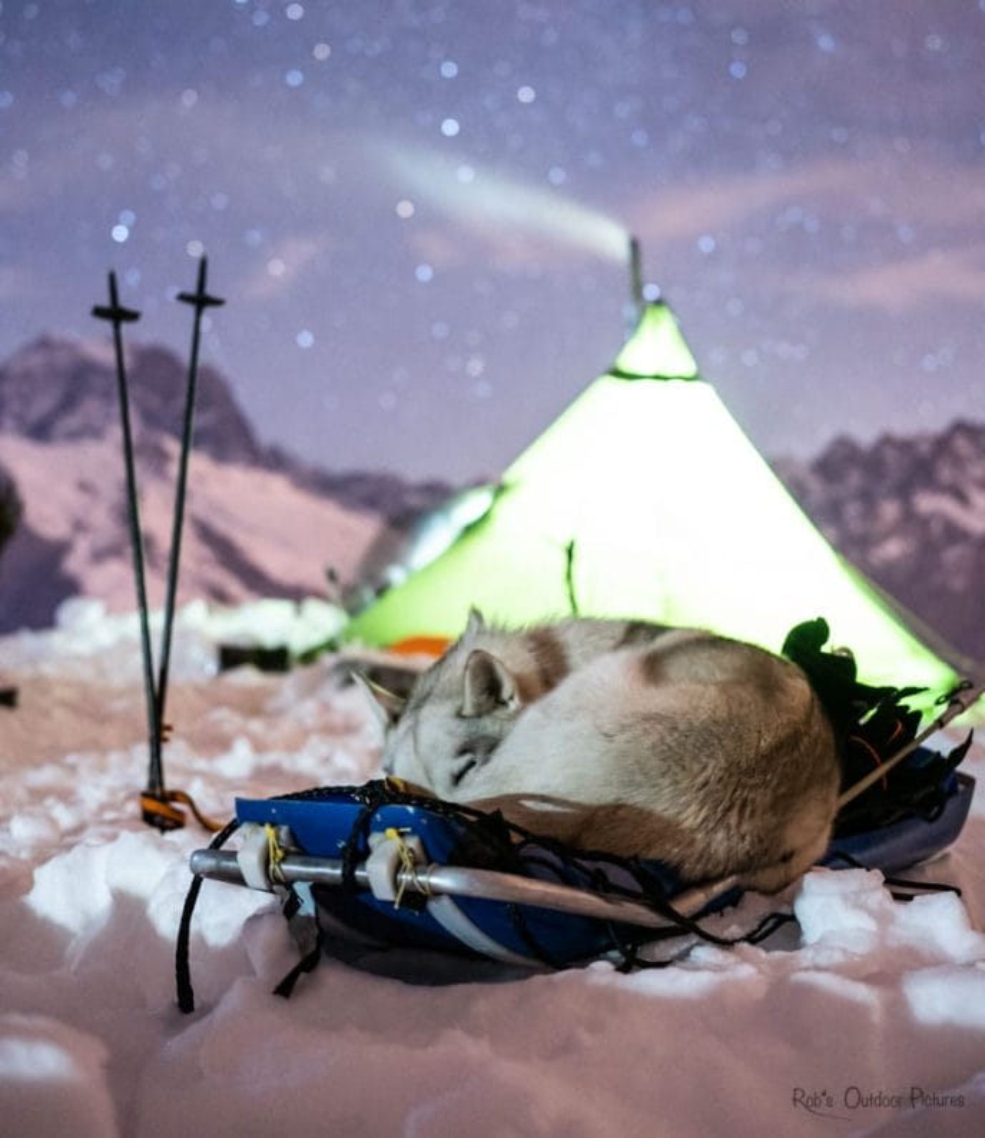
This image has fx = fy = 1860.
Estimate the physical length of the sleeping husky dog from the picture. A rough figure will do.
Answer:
about 0.6 metres
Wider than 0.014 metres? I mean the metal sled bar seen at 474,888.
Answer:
yes
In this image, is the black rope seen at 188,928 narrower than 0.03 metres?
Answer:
yes
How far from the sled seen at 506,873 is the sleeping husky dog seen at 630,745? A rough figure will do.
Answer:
about 0.2 metres
